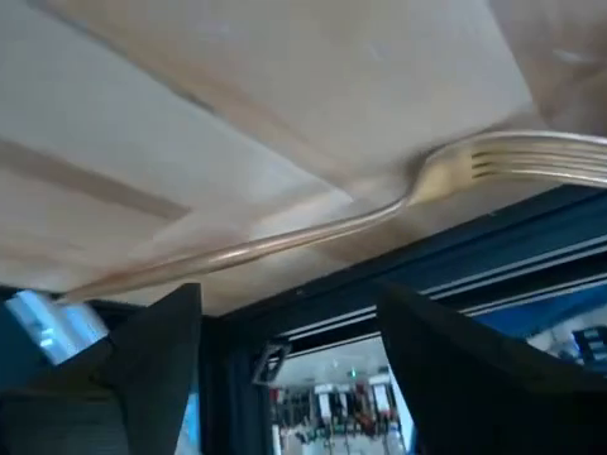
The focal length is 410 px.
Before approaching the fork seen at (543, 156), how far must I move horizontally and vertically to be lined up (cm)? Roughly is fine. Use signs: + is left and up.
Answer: [-7, +3]
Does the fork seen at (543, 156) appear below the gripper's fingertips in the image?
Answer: no
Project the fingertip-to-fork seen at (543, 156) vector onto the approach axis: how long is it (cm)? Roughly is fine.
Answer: 2
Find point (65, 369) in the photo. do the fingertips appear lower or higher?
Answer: higher
